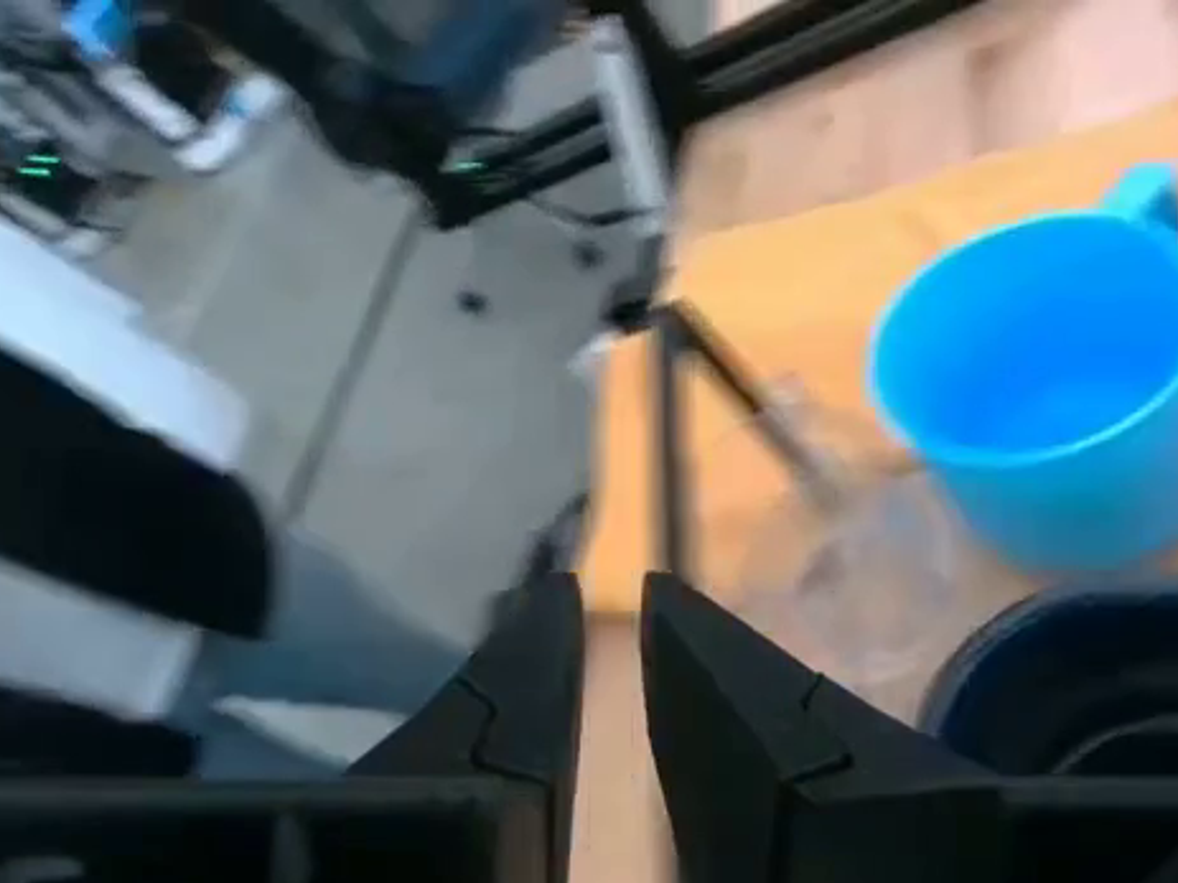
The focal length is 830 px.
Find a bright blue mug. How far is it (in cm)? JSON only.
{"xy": [1044, 372], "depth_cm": 28.0}
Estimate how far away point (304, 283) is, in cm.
308.7
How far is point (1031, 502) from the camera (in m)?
0.232
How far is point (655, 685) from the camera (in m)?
0.097
